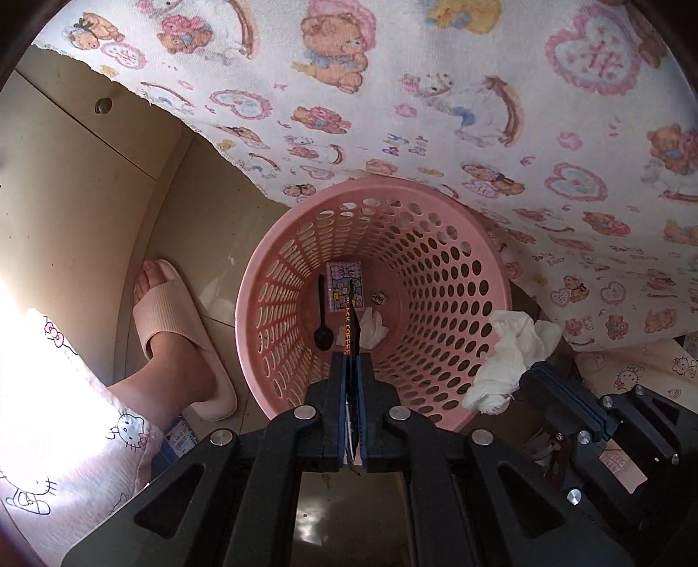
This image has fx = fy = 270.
(1) What distance separates pixel <169, 208> from the camera in centimetres? Digits only.
Solution: 36.7
(2) Say how far pixel <290, 70> is from pixel <458, 449>. Answer in centimetres. Digits only.
Solution: 14.4
(3) How far is pixel <257, 275> located from pixel <471, 310> in centimetres? Digits only.
Solution: 21.7
